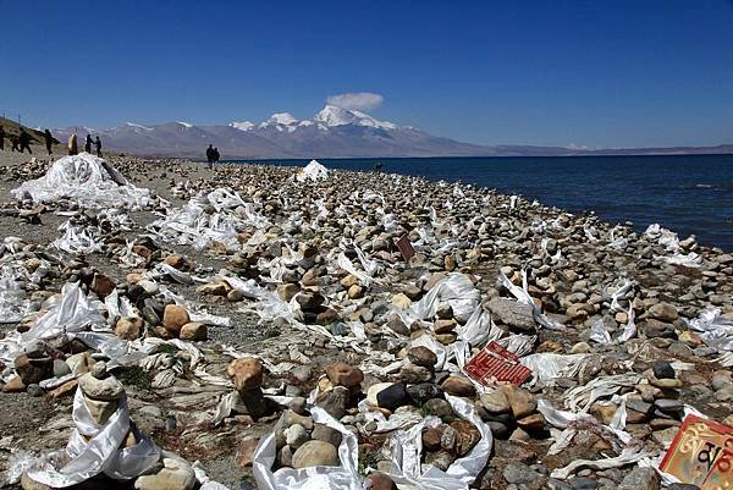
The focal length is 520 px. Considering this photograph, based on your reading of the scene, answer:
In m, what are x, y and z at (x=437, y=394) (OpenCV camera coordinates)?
(0.61, 1.27, 4.47)

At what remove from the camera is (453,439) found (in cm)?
380

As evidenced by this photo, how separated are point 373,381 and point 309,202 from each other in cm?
1470

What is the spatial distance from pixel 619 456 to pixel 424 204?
16705 mm

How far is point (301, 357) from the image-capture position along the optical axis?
5.50 metres

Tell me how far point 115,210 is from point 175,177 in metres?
16.2

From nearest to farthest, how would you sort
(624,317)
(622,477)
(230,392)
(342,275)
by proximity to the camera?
(622,477)
(230,392)
(624,317)
(342,275)

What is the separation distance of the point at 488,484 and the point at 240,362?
2069 mm

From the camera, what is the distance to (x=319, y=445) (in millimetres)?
3461

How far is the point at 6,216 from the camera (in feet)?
38.1

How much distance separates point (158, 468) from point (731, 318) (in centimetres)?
743

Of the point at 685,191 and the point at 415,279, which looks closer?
the point at 415,279

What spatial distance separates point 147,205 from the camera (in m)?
15.4

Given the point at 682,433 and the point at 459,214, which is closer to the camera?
the point at 682,433

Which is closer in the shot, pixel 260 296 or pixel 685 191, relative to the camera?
pixel 260 296

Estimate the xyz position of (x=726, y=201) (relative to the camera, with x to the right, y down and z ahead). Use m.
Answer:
(21.16, -2.59, 30.86)

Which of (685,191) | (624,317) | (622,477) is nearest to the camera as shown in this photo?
(622,477)

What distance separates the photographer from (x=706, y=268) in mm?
11328

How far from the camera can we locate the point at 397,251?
1077 cm

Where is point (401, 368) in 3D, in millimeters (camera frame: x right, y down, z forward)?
(344, 1220, 5188)

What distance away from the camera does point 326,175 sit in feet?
109

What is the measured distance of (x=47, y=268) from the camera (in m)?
7.30

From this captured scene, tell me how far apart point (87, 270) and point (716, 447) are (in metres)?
7.10
